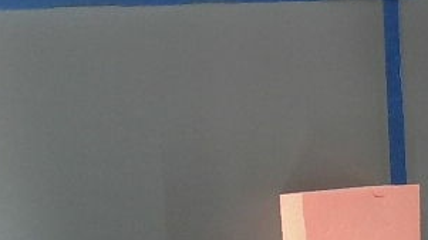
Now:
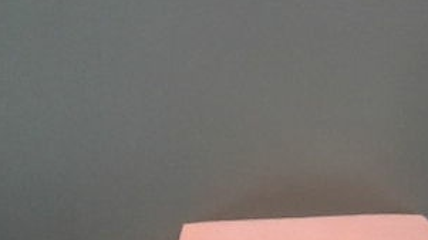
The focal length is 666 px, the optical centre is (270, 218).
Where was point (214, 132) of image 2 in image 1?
[278, 153]
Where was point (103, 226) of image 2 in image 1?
[233, 200]
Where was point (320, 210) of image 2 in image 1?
[328, 184]
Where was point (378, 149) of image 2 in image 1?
[349, 154]
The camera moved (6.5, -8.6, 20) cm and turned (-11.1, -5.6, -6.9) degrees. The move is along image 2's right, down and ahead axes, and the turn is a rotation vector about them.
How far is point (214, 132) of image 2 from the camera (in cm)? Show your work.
Match in image 1: (278, 153)
Lens distortion: small
With the camera's turn undone = (278, 153) rotated by (11.1, 5.6, 6.9) degrees = (361, 23)
Parallax in x = 361 - 214 = 147 px
Pixels from centre = 361 - 270 = 91 px
Depth = (focal length × move right - pixels from centre × move ahead) / parallax = (666 × 6.5 - 91 × 20) / 147 = (4329 - 1820) / 147 = 2509 / 147 = 17.1 cm
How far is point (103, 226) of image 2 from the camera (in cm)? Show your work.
Match in image 1: (233, 200)
Lens distortion: small
With the camera's turn undone = (233, 200) rotated by (11.1, 5.6, 6.9) degrees = (309, 68)
Parallax in x = 309 - 103 = 206 px
Pixels from centre = 309 - 270 = 39 px
Depth = (focal length × move right - pixels from centre × move ahead) / parallax = (666 × 6.5 - 39 × 20) / 206 = (4329 - 780) / 206 = 3549 / 206 = 17.2 cm
